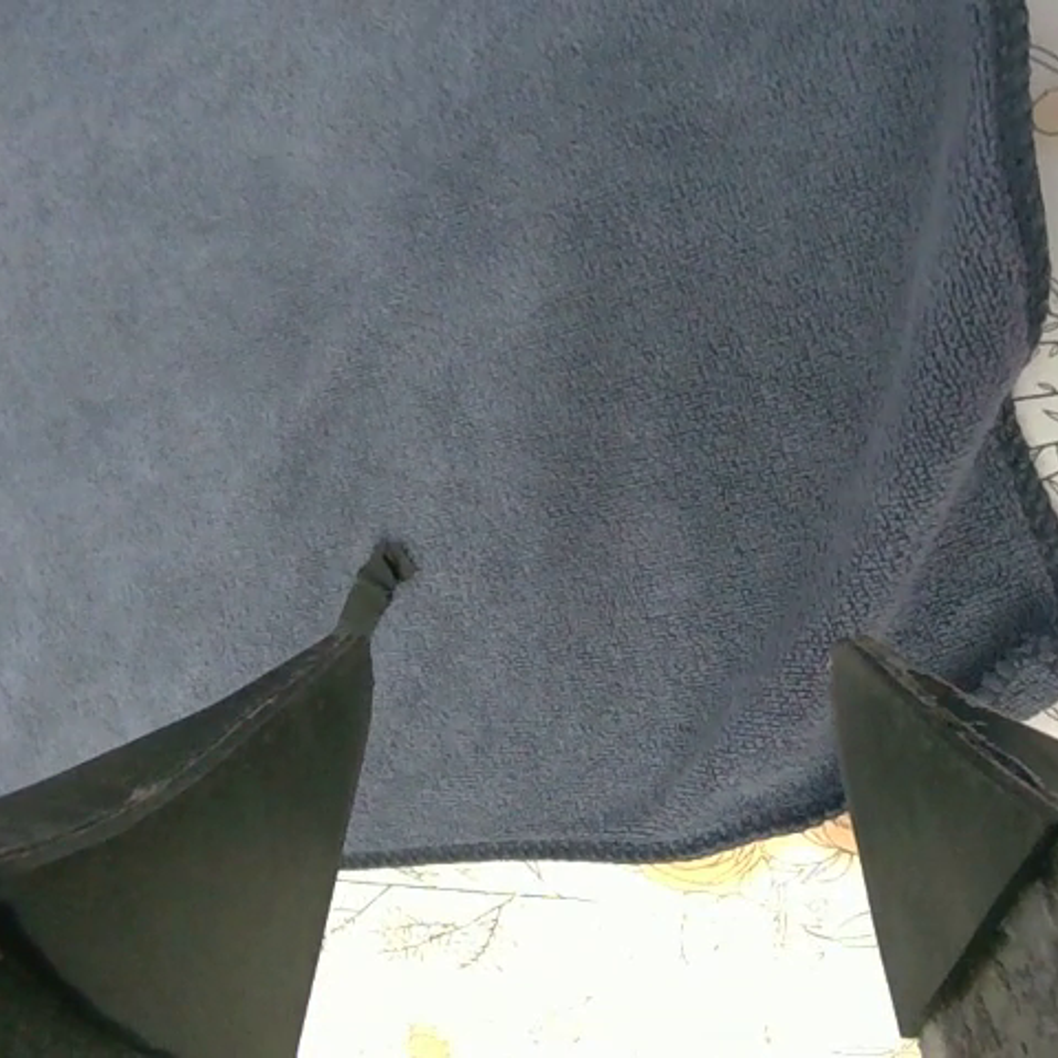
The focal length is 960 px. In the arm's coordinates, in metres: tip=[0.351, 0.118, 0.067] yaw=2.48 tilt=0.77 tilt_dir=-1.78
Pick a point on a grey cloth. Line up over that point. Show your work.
Grey cloth: at (177, 296)
Spot straight below the gripper: (720, 561)
Offset right in the image ≈ -0.151 m
Offset up in the image ≈ 0.059 m
Image right, in the arm's axes = (cos(yaw), sin(yaw)) = (cos(2.48), sin(2.48)) = (-0.789, 0.614)
Image up, in the arm's axes = (-sin(yaw), cos(yaw)) = (-0.614, -0.789)
Move = offset right · image right + offset up · image up = -0.151 · (-0.789, 0.614) + 0.059 · (-0.614, -0.789) = (0.083, -0.139) m
New position = tip + move = (0.351, 0.118) + (0.083, -0.139) = (0.434, -0.021) m
Distance to move = √(0.083² + (-0.139)²) = 0.162 m
Lined up before moving (within 0.02 m)? 0.162 ≥ 0.02, so no
